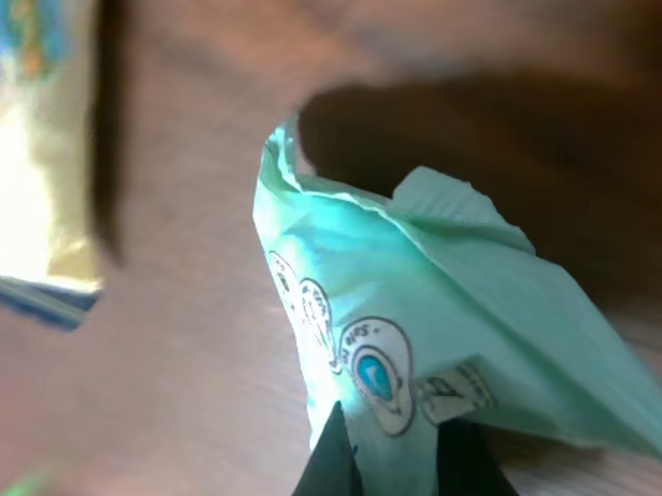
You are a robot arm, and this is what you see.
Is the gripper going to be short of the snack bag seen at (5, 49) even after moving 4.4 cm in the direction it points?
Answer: no
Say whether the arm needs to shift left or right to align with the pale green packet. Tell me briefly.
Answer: Right, no doubt.
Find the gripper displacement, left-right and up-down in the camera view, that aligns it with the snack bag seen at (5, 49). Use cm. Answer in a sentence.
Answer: Slide 6.8 cm left and 7.1 cm up.
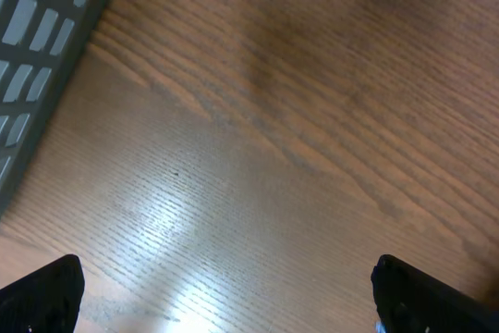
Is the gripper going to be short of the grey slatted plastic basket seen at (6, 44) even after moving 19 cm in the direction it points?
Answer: no
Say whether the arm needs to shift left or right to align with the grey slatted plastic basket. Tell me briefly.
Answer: Left, no doubt.
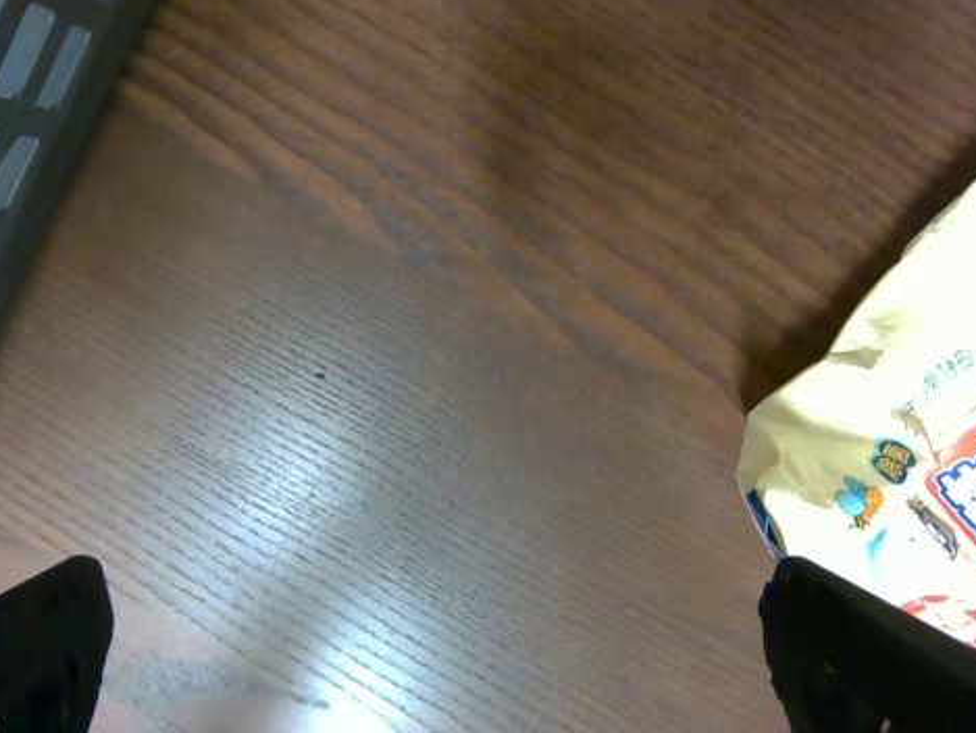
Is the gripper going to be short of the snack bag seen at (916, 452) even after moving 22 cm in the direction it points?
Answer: no
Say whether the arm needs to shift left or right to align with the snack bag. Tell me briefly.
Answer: Right, no doubt.
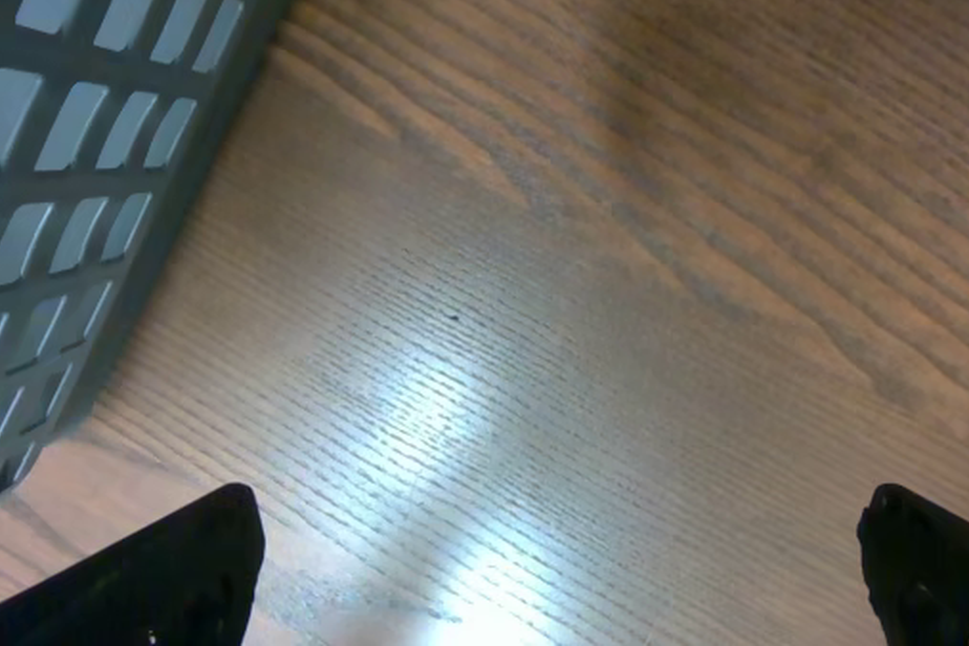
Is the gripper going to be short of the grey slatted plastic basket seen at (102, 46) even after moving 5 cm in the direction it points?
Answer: yes
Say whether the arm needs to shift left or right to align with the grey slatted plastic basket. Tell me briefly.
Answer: Left, no doubt.
